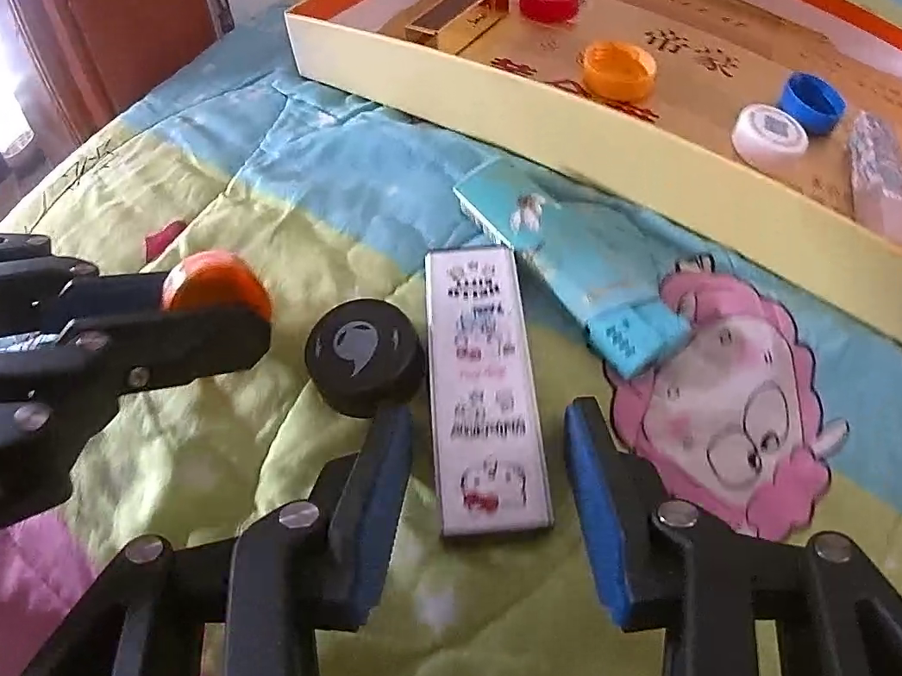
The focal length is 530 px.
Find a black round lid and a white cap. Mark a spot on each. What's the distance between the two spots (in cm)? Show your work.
Black round lid: at (365, 357), depth: about 12.6 cm
White cap: at (767, 139), depth: about 17.5 cm
Gap in the image plane: about 15.2 cm
Depth gap = 17.5 - 12.6 = 4.9 cm
Straight-line distance = sqrt(gap in the image plane^2 + depth gap^2) = sqrt(15.2^2 + 4.9^2) = 16.0 cm
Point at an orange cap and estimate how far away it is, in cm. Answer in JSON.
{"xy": [618, 72], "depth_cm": 20.6}
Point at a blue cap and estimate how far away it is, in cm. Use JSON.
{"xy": [810, 100], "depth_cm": 20.1}
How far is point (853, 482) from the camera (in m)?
0.112
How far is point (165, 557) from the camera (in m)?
0.062
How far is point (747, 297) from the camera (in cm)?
14.4
